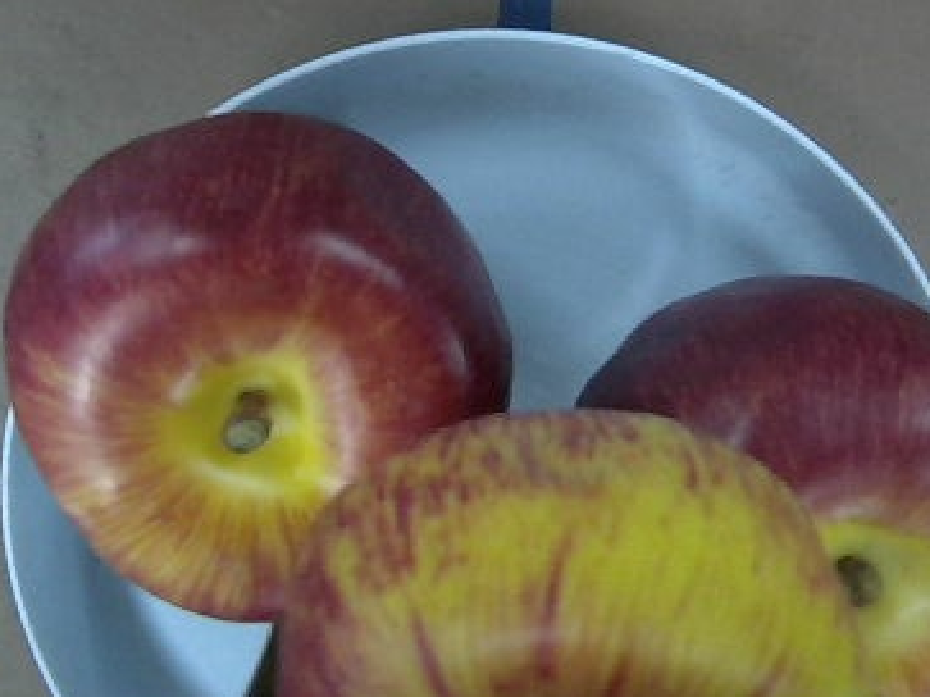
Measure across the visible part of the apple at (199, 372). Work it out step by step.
True size ≈ 6.9 cm
Edges: (60, 499), (418, 176)
Apparent size = √((418 - 60)² + (499 - 176)²) = 482 px
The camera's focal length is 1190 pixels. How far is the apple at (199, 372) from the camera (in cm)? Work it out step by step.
Distance from the camera = focal length · true size / apparent size = 1190 · 6.9 / 482 = 17.0 cm
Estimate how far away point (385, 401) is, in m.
0.17
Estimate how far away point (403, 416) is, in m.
0.17
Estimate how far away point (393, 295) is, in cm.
16.3
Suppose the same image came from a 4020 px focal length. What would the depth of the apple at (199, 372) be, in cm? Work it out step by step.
Distance from the camera = focal length · true size / apparent size = 4020 · 6.9 / 482 = 57.5 cm
